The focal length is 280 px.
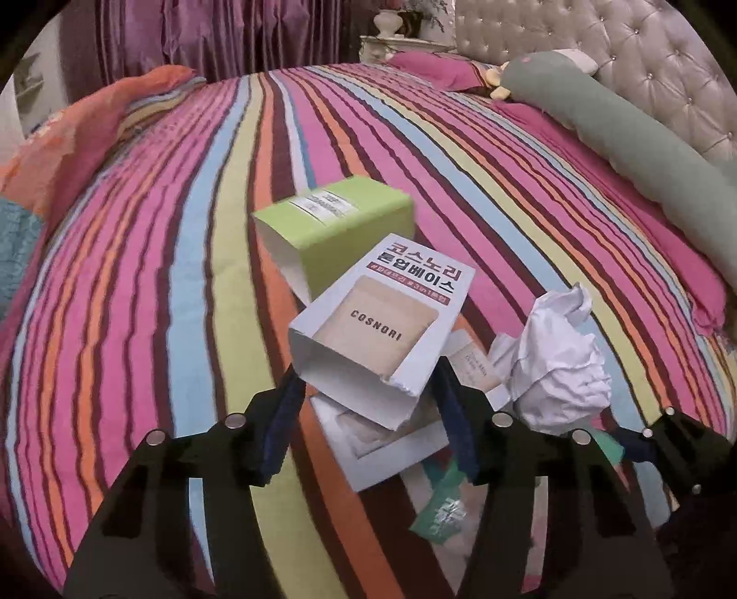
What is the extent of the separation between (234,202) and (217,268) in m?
0.084

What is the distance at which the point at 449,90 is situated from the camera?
621 mm

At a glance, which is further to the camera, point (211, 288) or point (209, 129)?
point (209, 129)

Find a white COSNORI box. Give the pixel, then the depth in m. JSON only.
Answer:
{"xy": [383, 323], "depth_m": 0.098}

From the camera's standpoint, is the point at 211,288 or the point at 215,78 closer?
the point at 211,288

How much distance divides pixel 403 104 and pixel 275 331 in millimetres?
523

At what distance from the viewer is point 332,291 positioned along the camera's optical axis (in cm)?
10.6

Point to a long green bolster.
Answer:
(645, 152)

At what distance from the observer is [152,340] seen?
15.0 centimetres

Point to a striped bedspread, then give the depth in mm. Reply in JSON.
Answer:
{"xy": [184, 277], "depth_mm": 181}

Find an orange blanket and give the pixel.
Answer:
[69,138]

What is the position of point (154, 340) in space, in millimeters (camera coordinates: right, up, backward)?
(-144, -27, -150)

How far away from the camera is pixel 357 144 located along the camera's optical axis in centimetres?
31.7

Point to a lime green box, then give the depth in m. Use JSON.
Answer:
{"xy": [341, 221], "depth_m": 0.148}

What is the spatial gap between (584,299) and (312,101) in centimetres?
56.7

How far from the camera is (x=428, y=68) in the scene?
27.97 inches

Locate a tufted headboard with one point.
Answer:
(622,55)

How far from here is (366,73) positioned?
724 mm

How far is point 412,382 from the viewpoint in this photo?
83 mm

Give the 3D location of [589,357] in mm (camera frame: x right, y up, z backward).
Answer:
(100, -26, -97)

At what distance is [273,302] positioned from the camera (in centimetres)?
17.4

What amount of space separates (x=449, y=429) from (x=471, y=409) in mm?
11

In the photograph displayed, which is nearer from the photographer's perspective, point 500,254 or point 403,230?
point 403,230
